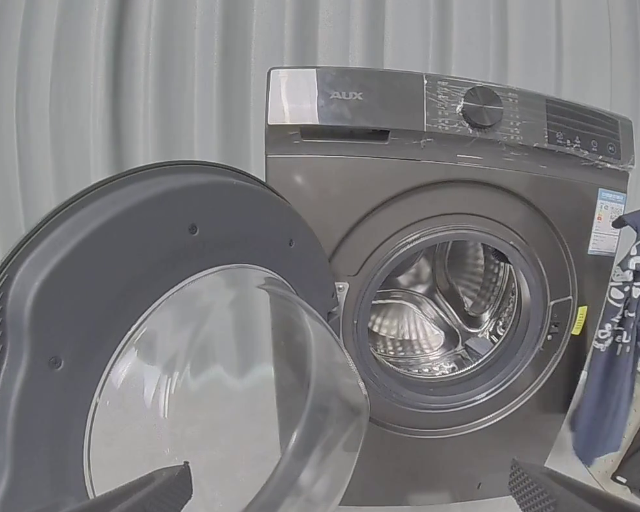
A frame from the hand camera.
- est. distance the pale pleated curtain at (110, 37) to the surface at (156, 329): 1.083 meters
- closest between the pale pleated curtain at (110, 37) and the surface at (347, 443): The surface at (347, 443)
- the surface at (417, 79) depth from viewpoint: 0.424 meters
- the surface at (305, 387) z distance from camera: 0.387 meters
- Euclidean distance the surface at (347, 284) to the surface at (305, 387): 0.176 meters
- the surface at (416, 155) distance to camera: 0.442 meters
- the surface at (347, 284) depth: 0.504 meters
